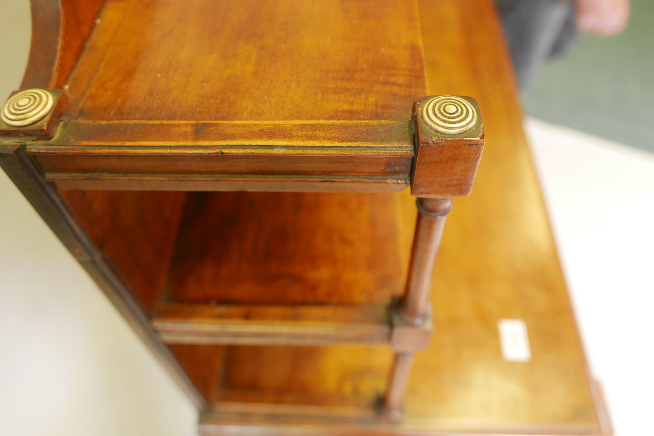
Say how far the circular brass ornament near (449, 114) is from the lower shelf near (272, 325). Report lengths in m. From the circular brass ornament near (449, 114) to the lower shelf near (272, 325) it is 0.197 m.
I need to know which is nearer the camera, the lower shelf near (272, 325) or the circular brass ornament near (449, 114). In the comparison between the lower shelf near (272, 325) and the circular brass ornament near (449, 114), the closer to the camera is the circular brass ornament.
What is the real-world size of the circular brass ornament near (449, 114) at its longest? Report lengths in m. The object referred to as the circular brass ornament near (449, 114) is roughly 0.025 m long.
